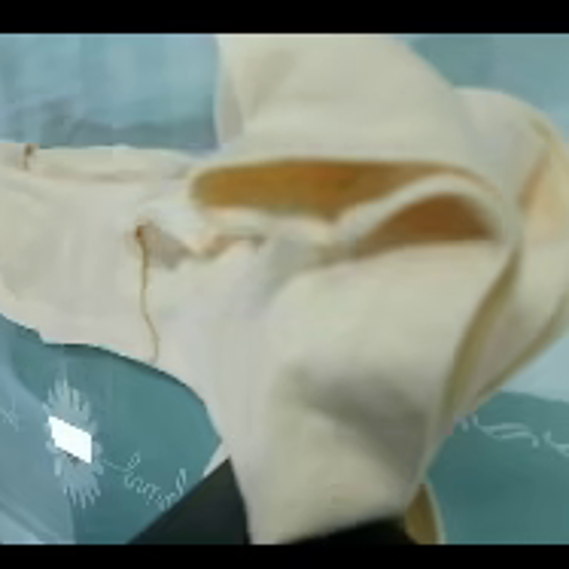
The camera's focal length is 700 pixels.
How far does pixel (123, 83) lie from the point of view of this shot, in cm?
49.5
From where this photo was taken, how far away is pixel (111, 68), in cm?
50.4
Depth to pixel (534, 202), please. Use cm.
28.0
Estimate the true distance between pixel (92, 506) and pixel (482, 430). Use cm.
43.7
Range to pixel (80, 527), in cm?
65.1
